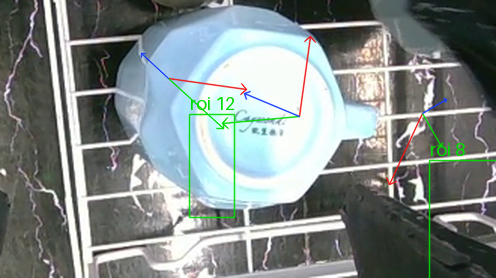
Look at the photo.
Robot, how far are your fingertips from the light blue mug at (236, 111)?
2.0 inches

